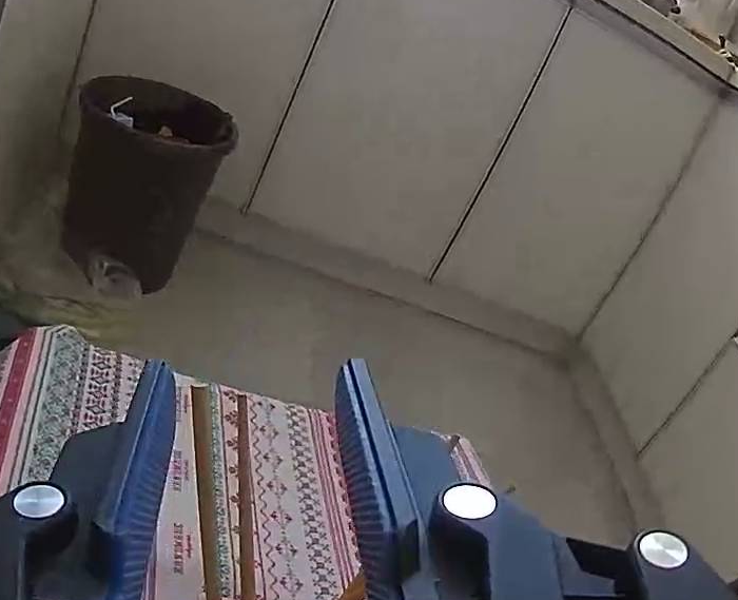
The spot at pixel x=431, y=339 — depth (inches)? 53.2 inches.
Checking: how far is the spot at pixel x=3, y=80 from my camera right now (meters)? 0.737 meters.
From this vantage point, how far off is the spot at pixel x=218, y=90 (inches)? 43.4 inches.
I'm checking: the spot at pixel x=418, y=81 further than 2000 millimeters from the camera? No.
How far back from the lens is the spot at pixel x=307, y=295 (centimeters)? 127.4 centimeters.
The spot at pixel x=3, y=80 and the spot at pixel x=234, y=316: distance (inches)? 21.9 inches.
